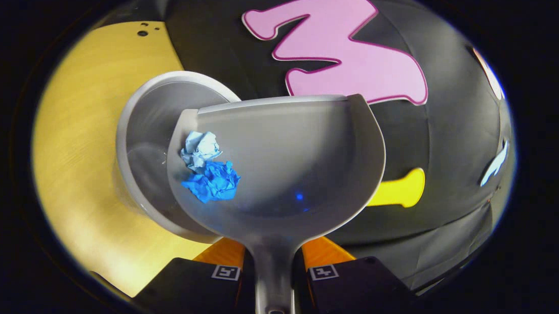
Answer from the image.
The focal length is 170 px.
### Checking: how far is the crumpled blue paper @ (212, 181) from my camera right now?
Approx. 140 mm

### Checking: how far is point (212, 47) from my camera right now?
Approx. 309 mm

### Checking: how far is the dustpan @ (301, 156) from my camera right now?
Approx. 158 mm

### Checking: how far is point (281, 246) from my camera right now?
Approx. 99 mm

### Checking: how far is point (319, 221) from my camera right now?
Approx. 117 mm

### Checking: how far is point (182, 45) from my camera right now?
Approx. 331 mm

